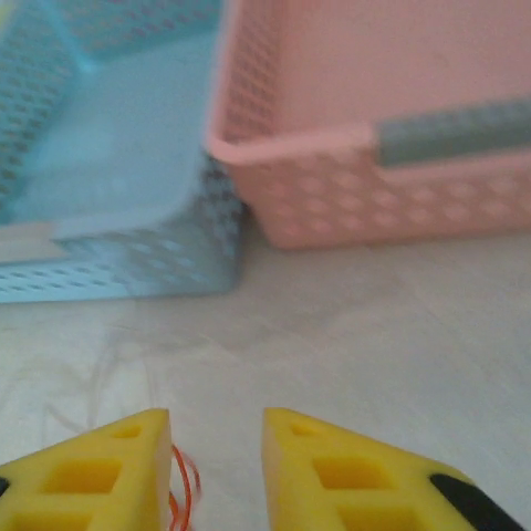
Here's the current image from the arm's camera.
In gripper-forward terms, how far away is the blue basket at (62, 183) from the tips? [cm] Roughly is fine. 27 centimeters
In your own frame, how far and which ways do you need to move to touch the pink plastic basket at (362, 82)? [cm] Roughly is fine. Right by 10 centimeters, up by 6 centimeters, forward by 24 centimeters
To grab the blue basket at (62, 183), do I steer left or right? Left
